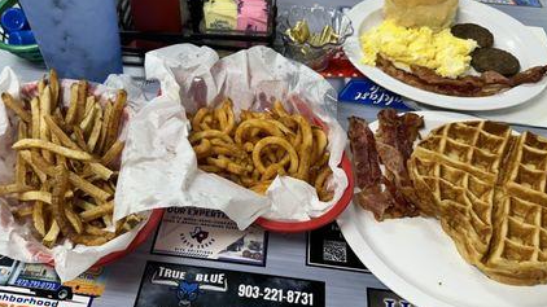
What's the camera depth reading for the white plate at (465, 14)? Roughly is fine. ~0.91 m
